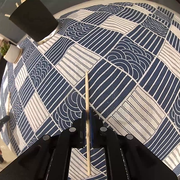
From the camera, how far is the point at (130,64), in m? Answer in JSON. -> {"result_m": 0.129}
Is the point at (109,46) further back in the scene than the point at (45,31)? Answer in JSON. -> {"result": false}
closest to cam between the point at (102,71) and the point at (68,25)? Answer in JSON. -> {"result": "point at (102,71)"}
The point at (135,102) is how far from the camera, in m? Answer in JSON. -> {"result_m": 0.115}
Depth estimate for the point at (31,80), please. Use m. Answer in JSON. -> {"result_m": 0.194}
Give me the direct distance from the point at (135,102) to the point at (109,46). Use m. Answer in JSON. -> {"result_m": 0.111}
